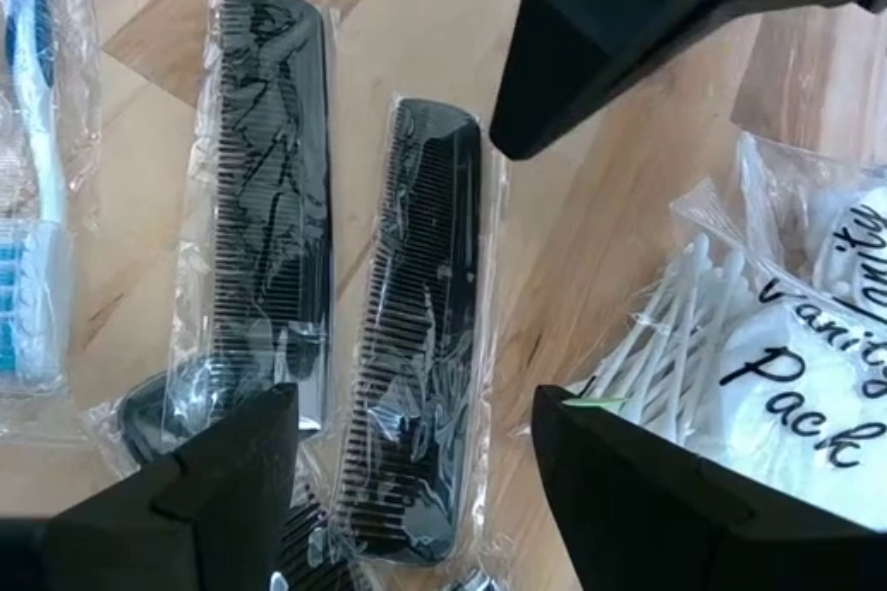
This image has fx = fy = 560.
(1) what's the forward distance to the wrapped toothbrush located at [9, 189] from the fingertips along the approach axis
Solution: 37 mm
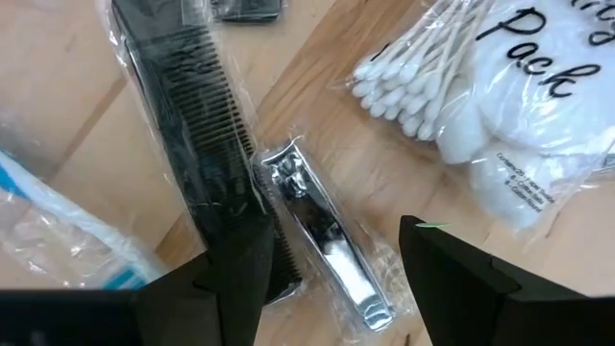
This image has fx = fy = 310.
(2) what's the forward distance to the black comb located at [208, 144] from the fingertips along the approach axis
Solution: 16 mm
